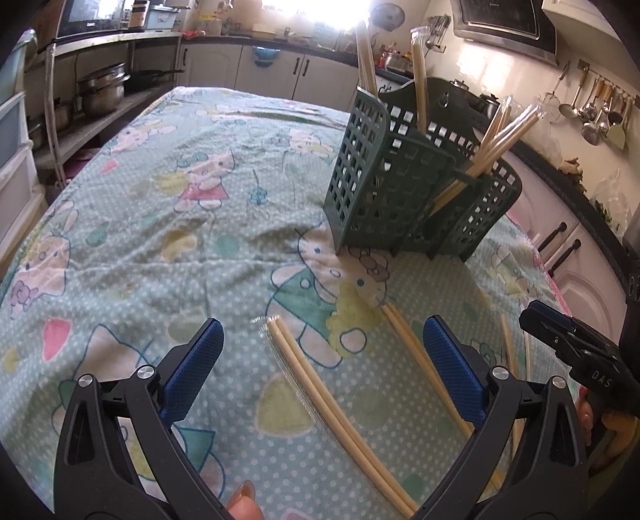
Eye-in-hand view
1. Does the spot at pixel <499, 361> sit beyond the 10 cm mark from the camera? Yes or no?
yes
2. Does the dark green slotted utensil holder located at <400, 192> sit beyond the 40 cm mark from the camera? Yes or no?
no
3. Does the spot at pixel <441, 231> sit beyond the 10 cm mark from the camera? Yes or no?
yes
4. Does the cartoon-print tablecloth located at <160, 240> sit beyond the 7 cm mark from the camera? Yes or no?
yes
